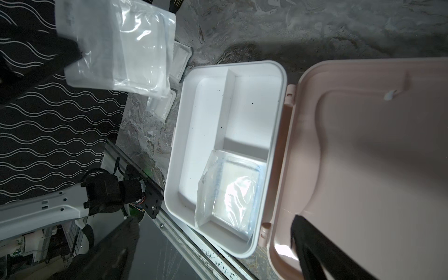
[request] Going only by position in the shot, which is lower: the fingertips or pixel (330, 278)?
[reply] Pixel (330, 278).
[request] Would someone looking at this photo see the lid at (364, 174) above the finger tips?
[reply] Yes.
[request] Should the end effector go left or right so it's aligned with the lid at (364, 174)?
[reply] Right.
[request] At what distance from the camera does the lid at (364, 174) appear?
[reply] 16.0 centimeters.
